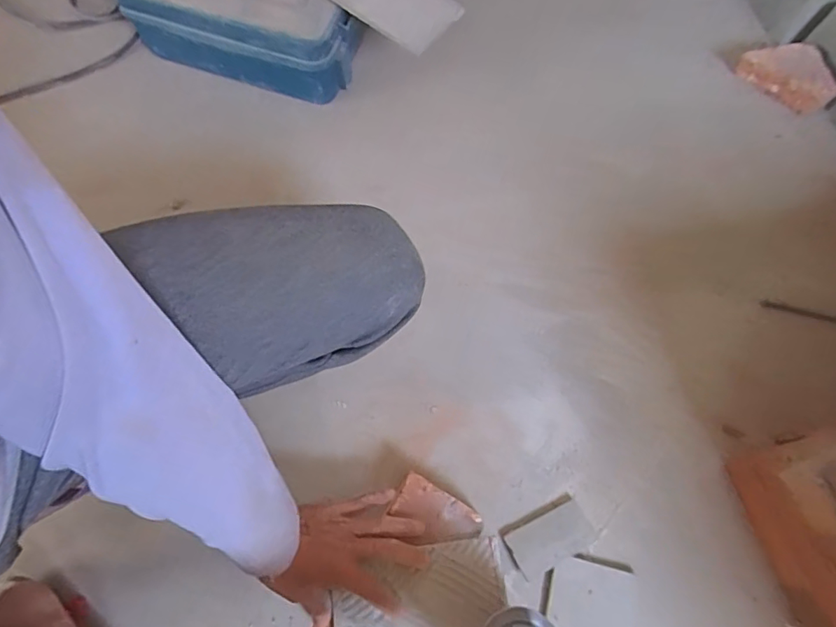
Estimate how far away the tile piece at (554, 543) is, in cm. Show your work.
Opposite edges: (511, 559), (585, 515)
Real span ≈ 9.6 cm
Span in pixels = √((585 - 511)² + (559 - 515)²) = 86 px
Focal length ≈ 500 px
Depth = focal length × real span / span in pixels = 500 × 9.6 / 86 = 55.8 cm
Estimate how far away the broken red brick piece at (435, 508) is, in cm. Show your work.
Opposite edges: (398, 487), (477, 537)
Real span ≈ 9.8 cm
Span in pixels = √((477 - 398)² + (537 - 487)²) = 93 px
Depth = focal length × real span / span in pixels = 500 × 9.8 / 93 = 52.7 cm
